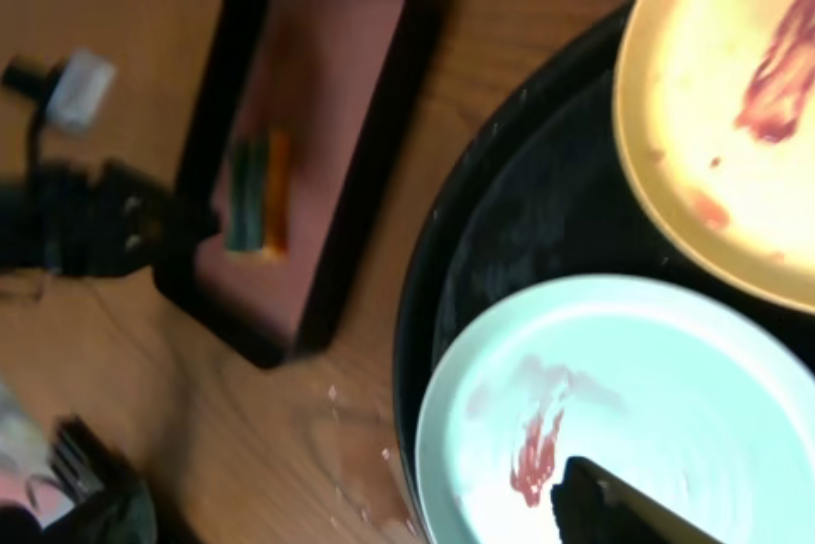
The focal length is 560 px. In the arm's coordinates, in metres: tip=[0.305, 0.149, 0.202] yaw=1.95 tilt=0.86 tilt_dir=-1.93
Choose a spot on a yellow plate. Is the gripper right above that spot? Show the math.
Yellow plate: pixel (754, 119)
Going straight down, the gripper lands at: (640, 423)
Error right in the picture ≈ 0.050 m
Error up in the picture ≈ 0.122 m
Picture right, in the arm's axes = (cos(yaw), sin(yaw)) = (cos(1.95), sin(1.95)) = (-0.370, 0.929)
Picture up, in the arm's axes = (-sin(yaw), cos(yaw)) = (-0.929, -0.370)
Move = error right * picture right + error up * picture up = 0.050 * (-0.370, 0.929) + 0.122 * (-0.929, -0.370) = (-0.132, 0.001) m
New position = tip + move = (0.305, 0.149) + (-0.132, 0.001) = (0.173, 0.150) m
Length of the move = sqrt((-0.132)^2 + 0.001^2) = 0.132 m
Lined up (within 0.02 m)? 0.132 >= 0.02, so no
